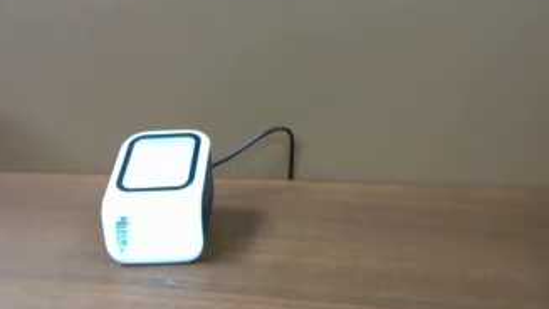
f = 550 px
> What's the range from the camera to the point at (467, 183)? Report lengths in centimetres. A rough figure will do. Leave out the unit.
61
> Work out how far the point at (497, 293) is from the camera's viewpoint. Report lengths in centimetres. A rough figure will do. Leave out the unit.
42
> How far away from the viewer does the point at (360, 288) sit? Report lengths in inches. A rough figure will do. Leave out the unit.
17
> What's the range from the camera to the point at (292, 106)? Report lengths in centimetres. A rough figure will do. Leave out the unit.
62
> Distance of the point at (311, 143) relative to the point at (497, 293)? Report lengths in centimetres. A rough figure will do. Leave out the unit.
28
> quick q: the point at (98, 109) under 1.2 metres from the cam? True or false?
true
